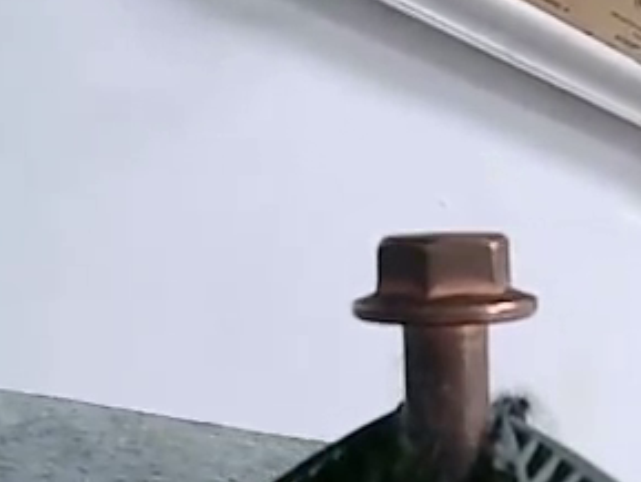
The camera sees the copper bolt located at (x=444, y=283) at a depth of 118 millimetres.
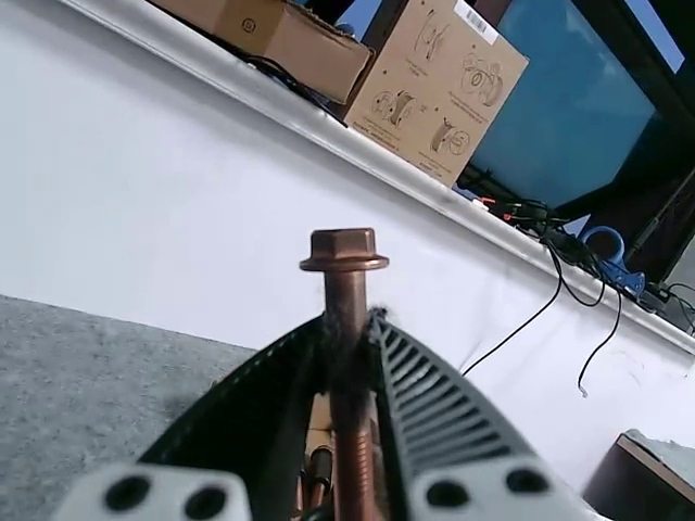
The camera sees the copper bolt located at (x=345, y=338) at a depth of 127 millimetres.
